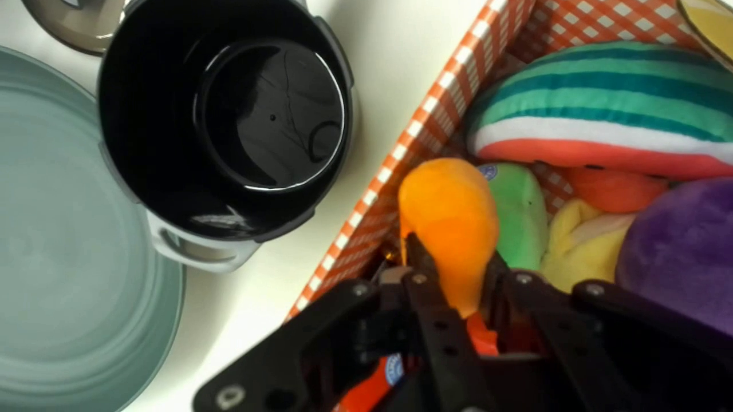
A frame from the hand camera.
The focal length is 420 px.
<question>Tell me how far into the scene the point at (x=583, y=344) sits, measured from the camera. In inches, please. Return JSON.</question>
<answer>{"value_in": 3.6}</answer>
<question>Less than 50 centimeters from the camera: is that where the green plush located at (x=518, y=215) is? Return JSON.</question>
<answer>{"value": true}</answer>
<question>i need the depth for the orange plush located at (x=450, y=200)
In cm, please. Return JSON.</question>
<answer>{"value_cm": 14.9}</answer>
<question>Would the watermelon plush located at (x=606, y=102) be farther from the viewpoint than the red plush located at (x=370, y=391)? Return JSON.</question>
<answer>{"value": false}</answer>
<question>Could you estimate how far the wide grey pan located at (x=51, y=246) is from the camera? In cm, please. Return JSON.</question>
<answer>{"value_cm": 28.8}</answer>
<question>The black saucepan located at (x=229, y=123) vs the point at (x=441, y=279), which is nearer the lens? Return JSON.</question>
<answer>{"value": "point at (x=441, y=279)"}</answer>
